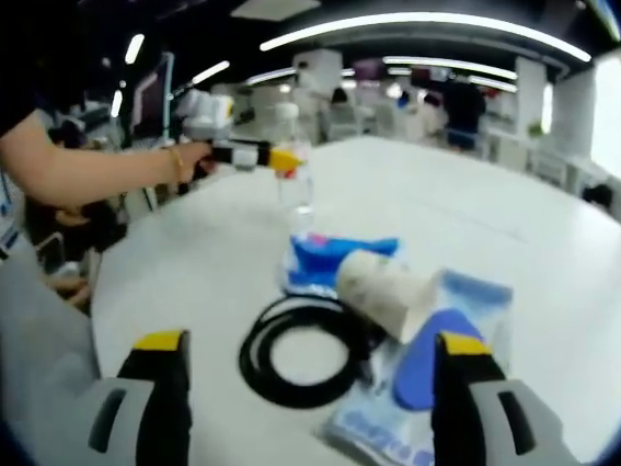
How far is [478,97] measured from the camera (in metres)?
1.626

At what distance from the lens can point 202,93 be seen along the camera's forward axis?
25.8 cm

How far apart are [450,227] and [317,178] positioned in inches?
13.44

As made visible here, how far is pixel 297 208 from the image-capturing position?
37.0 centimetres

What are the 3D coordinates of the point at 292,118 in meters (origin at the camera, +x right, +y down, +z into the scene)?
(-0.026, -0.170, 0.317)

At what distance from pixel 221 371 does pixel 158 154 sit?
28.7 centimetres

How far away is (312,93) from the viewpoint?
115.83 inches

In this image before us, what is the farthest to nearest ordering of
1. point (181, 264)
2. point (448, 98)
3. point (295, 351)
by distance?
point (448, 98) → point (181, 264) → point (295, 351)

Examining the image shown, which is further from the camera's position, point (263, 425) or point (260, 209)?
point (260, 209)

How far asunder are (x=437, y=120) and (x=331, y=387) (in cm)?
287.3

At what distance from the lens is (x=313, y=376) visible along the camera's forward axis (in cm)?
16.9

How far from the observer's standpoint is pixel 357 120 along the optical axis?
265.0cm

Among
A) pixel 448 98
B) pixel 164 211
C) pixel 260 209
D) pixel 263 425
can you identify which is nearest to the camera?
pixel 263 425

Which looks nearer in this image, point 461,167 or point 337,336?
point 337,336

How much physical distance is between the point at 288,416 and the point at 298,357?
5.6 centimetres

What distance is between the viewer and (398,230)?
1.143ft

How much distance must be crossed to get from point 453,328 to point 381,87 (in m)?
3.591

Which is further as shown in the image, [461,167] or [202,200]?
[461,167]

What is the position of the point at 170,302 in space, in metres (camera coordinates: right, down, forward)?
(-0.175, 0.087, 0.245)

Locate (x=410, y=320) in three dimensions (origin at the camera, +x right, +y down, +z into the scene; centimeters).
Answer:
(7.5, 6.6, 15.5)

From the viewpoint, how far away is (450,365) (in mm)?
72

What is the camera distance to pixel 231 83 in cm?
400.8

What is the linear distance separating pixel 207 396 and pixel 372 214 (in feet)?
1.185
